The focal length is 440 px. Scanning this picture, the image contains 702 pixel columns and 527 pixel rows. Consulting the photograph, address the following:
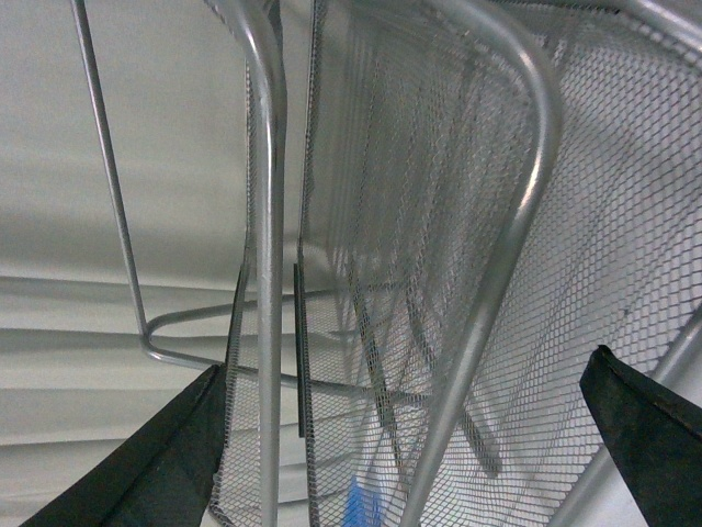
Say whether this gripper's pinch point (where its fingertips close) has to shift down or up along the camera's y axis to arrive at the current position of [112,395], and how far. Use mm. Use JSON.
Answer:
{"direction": "down", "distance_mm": 134}

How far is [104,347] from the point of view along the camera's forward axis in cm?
48.4

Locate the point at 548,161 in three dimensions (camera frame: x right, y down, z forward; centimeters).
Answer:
(4.2, -2.2, 9.1)

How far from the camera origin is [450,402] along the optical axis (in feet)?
0.415

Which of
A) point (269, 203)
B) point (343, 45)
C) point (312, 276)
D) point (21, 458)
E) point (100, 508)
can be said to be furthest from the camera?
point (21, 458)

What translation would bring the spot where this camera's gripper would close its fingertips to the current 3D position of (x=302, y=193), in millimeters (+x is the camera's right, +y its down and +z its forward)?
(-59, -100, 350)

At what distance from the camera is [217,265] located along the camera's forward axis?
47.3 cm

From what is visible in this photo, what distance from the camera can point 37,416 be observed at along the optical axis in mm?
510

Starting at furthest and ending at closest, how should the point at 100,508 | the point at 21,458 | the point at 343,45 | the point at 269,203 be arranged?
1. the point at 21,458
2. the point at 343,45
3. the point at 269,203
4. the point at 100,508

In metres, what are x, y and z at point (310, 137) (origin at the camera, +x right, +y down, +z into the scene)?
(-0.039, -0.126, 0.420)

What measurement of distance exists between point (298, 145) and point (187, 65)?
0.118 metres

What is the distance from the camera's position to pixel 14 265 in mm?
419

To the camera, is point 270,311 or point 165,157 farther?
point 165,157

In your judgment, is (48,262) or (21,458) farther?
(21,458)

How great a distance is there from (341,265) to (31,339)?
335 millimetres

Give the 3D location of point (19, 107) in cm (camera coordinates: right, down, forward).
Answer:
(-28.3, -13.8, 36.9)

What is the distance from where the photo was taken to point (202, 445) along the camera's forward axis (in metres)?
0.085

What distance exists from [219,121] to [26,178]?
18.6cm

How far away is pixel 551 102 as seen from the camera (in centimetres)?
8.6

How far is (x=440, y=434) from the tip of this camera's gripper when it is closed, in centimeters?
4.8

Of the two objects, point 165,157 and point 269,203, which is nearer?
point 269,203

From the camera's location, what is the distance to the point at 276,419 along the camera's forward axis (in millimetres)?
142

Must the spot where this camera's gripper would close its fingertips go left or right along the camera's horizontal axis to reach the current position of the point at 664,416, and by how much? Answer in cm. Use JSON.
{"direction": "right", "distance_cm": 4.8}

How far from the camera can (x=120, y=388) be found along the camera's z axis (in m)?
0.513

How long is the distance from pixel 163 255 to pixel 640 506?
44.8cm

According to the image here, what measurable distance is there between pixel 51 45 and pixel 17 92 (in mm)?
52

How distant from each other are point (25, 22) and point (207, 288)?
0.878 feet
